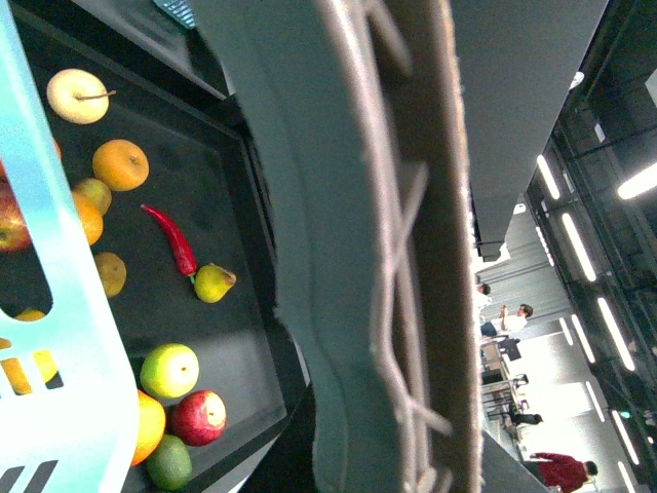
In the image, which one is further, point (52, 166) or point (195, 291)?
point (195, 291)

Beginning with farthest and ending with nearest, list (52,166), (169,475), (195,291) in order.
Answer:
1. (195,291)
2. (169,475)
3. (52,166)

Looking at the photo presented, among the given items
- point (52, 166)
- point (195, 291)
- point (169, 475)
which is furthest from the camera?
point (195, 291)

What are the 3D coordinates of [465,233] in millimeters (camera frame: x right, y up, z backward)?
(21, 3, -61)

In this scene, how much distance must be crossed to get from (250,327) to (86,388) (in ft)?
2.226

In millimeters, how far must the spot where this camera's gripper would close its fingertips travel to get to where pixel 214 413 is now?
575

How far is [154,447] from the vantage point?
0.513 m

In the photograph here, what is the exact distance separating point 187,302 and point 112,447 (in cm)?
54.3

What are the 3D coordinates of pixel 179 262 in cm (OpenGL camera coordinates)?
(-26.2, -2.0, -72.2)

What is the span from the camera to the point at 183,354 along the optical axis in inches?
23.49

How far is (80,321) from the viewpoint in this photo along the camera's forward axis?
0.192 metres

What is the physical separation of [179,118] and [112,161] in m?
0.251

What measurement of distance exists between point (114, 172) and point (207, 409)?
1.239 feet

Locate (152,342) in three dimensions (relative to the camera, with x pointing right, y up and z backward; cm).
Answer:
(-26.9, -14.0, -62.6)

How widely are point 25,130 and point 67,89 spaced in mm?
490

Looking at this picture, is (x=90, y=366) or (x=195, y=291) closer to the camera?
(x=90, y=366)

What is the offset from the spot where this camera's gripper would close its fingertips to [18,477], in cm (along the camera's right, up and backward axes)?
(-16.7, -9.4, -10.6)

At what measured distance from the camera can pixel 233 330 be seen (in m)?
0.811

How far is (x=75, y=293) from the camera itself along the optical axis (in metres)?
0.189

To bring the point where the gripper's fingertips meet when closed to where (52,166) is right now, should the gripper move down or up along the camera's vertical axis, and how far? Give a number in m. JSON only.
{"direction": "up", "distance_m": 0.058}

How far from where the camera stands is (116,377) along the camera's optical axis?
194 millimetres

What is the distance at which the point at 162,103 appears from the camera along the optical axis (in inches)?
29.75

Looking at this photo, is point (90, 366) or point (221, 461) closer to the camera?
point (90, 366)

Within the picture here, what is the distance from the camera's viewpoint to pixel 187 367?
59.5 cm

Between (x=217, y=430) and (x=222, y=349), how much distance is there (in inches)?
7.10

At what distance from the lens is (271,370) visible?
34.73 inches
